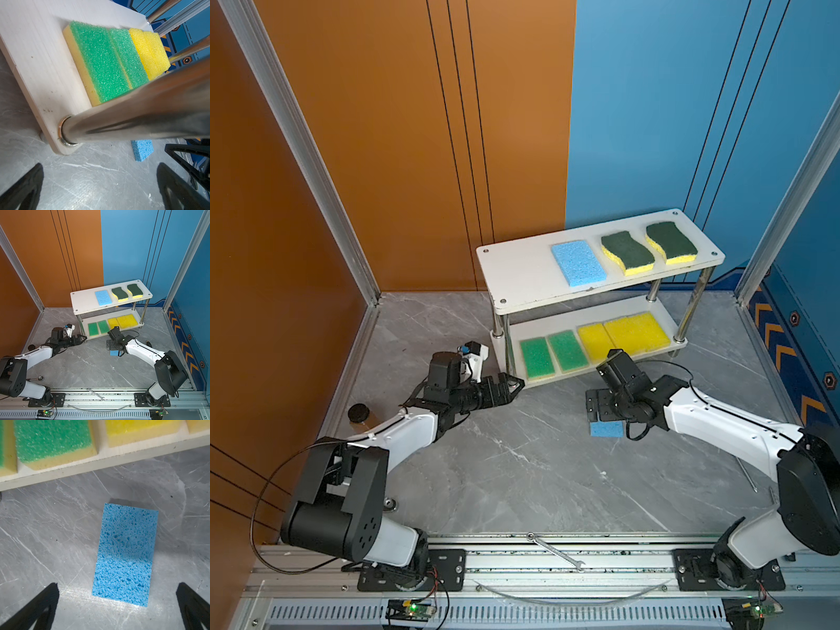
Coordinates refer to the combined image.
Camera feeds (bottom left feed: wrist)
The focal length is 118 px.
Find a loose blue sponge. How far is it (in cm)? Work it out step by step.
Position in the image: (125, 554)
Edges: (98, 550), (153, 558)
Apparent span = √((153 - 98)² + (558 - 550)²) = 56 px
Actual span ≈ 7.5 cm
Distance = focal length · actual span / apparent span = 118 · 7.5 / 56 = 15.8 cm
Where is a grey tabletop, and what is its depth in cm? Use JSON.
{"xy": [10, 547], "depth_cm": 19.2}
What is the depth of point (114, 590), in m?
0.157
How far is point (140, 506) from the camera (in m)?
0.179
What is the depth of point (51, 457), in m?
0.111
